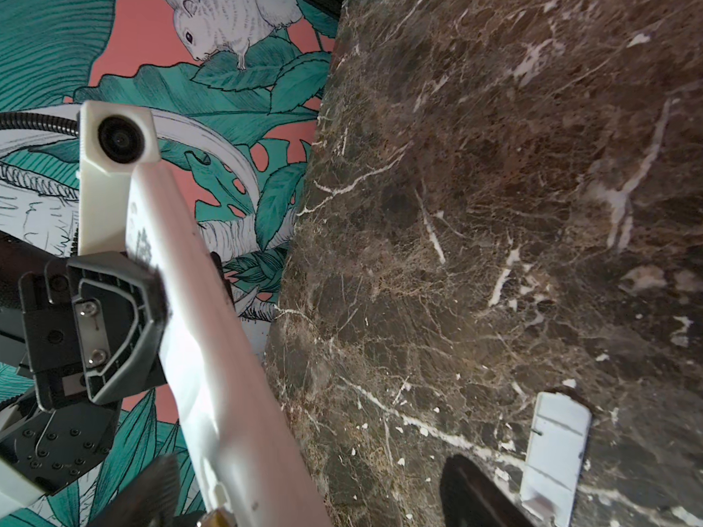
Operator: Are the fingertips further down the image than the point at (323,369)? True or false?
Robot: True.
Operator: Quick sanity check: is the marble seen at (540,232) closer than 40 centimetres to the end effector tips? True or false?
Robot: True.
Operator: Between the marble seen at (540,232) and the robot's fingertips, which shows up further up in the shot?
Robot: The marble seen at (540,232).
